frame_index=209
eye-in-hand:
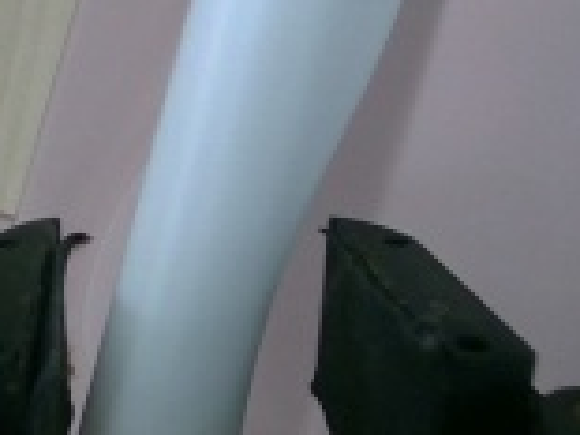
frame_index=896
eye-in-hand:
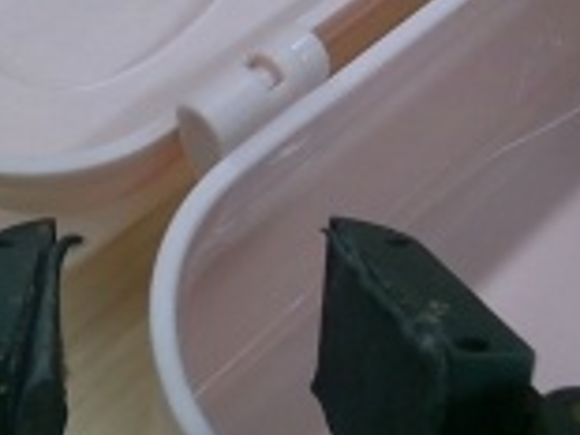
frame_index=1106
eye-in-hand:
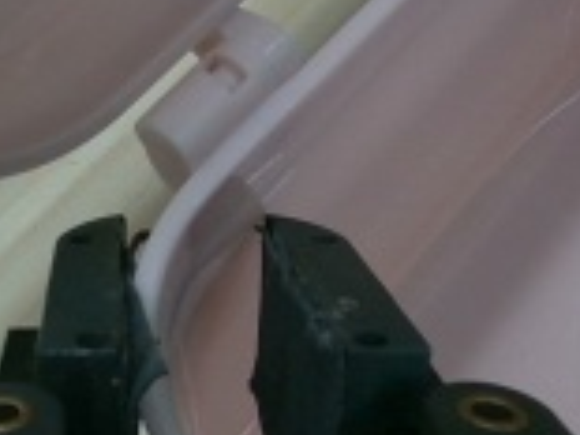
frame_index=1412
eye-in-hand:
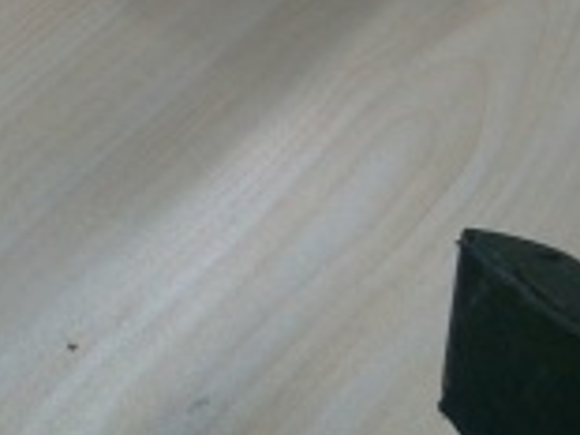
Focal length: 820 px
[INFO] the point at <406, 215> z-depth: 17.7 centimeters
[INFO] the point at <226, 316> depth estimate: 15.8 centimeters
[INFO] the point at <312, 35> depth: 20.2 centimeters
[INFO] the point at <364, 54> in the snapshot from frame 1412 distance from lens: 20.1 centimeters
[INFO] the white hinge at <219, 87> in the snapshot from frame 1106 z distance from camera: 10.2 centimeters
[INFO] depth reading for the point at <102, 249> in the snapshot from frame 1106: 9.4 centimeters
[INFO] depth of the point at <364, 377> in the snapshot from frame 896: 8.4 centimeters
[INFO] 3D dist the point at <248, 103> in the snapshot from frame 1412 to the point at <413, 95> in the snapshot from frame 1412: 3.8 centimeters
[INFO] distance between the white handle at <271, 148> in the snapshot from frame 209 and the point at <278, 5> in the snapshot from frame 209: 1.3 centimeters
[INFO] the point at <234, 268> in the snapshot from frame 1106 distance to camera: 11.6 centimeters
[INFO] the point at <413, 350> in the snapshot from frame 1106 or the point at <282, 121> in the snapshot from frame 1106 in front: The point at <413, 350> in the snapshot from frame 1106
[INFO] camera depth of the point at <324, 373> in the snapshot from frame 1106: 7.9 centimeters
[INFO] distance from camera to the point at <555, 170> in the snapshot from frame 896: 26.4 centimeters
